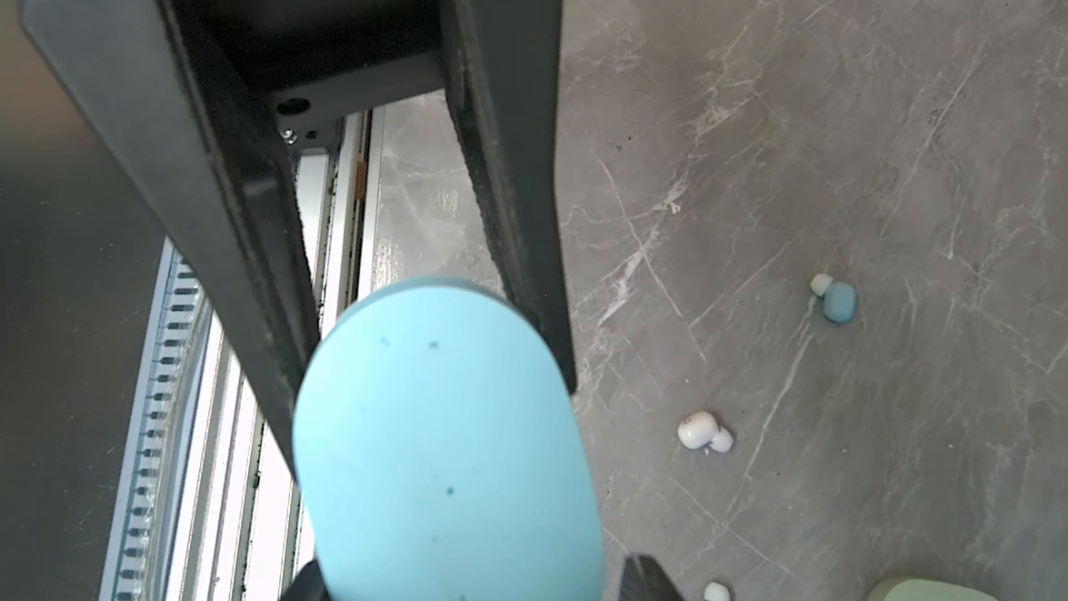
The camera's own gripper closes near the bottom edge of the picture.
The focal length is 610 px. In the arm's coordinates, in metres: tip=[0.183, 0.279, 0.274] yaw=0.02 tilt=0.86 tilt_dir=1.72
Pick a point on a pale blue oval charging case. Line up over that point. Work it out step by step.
Pale blue oval charging case: pixel (443, 473)
Spot straight below the gripper: (474, 586)
Error right in the picture ≈ -0.002 m
Error up in the picture ≈ 0.014 m
Picture right, in the arm's axes = (cos(yaw), sin(yaw)) = (cos(0.02), sin(0.02)) = (1.000, 0.020)
Picture up, in the arm's axes = (-sin(yaw), cos(yaw)) = (-0.020, 1.000)
Move = error right × picture right + error up × picture up = -0.002 × (1.000, 0.020) + 0.014 × (-0.020, 1.000) = (-0.002, 0.014) m
New position = tip + move = (0.183, 0.279) + (-0.002, 0.014) = (0.181, 0.293) m
Distance to move = √((-0.002)² + 0.014²) = 0.014 m
Lined up before moving (within 0.02 m)? 0.014 < 0.02, so yes
